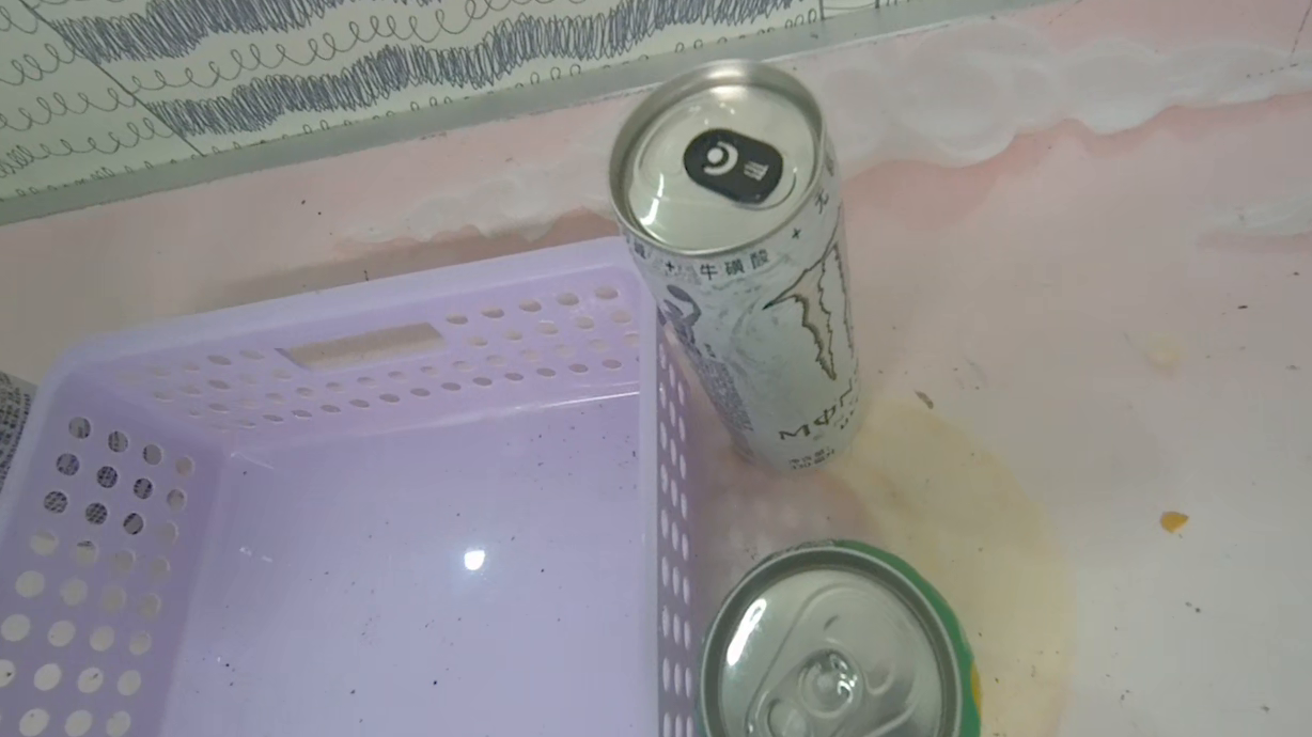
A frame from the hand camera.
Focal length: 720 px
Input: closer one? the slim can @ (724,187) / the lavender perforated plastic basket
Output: slim can
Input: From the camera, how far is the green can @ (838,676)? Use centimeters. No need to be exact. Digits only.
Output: 15
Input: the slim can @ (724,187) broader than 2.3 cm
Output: yes
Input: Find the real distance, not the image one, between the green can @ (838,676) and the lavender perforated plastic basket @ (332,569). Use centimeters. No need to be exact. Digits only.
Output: 26
